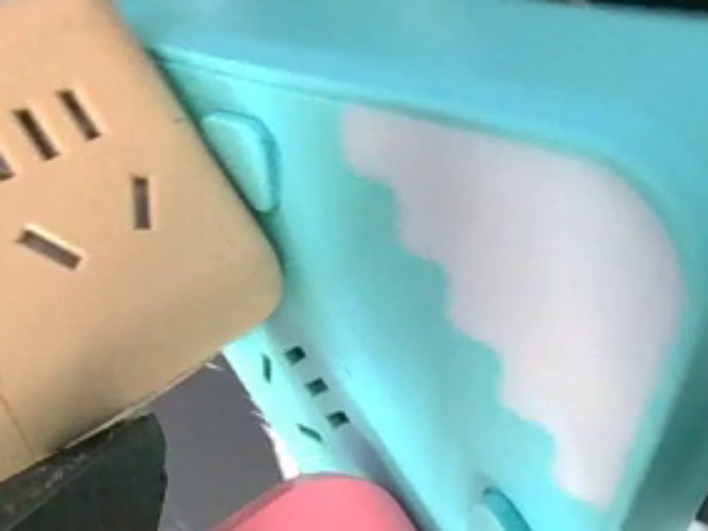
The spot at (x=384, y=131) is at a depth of 11.2 centimeters.
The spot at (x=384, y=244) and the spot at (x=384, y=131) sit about 1.6 centimeters from each other.
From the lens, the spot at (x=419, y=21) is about 12.6 centimeters away.
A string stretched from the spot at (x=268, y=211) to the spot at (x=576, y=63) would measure 5.3 centimeters.
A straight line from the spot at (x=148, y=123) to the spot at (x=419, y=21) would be 4.1 centimeters long.
